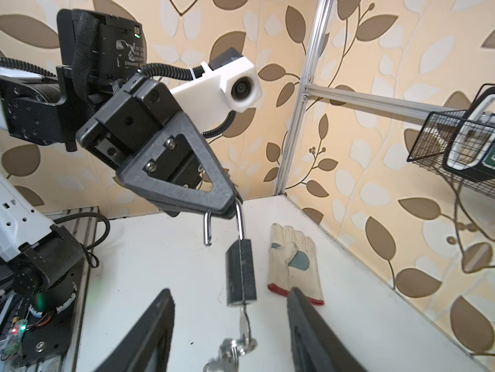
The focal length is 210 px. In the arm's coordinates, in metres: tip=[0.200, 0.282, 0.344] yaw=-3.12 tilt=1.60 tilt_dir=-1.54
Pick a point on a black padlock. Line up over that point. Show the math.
Black padlock: pixel (240, 273)
Going straight down, the gripper lands: below the image
Gap right in the image ≈ 0.005 m
Gap up in the image ≈ 0.011 m
Image right, in the arm's axes = (cos(yaw), sin(yaw)) = (cos(-3.12), sin(-3.12)) = (-1.000, -0.022)
Image up, in the arm's axes = (-sin(yaw), cos(yaw)) = (0.022, -1.000)
Move = gap right × image right + gap up × image up = 0.005 × (-1.000, -0.022) + 0.011 × (0.022, -1.000) = (-0.005, -0.011) m
Target = tip + move = (0.200, 0.282) + (-0.005, -0.011) = (0.195, 0.271) m
Distance to move = √((-0.005)² + (-0.011)²) = 0.012 m
Lined up before the move (within 0.02 m)? 0.012 < 0.02, so yes
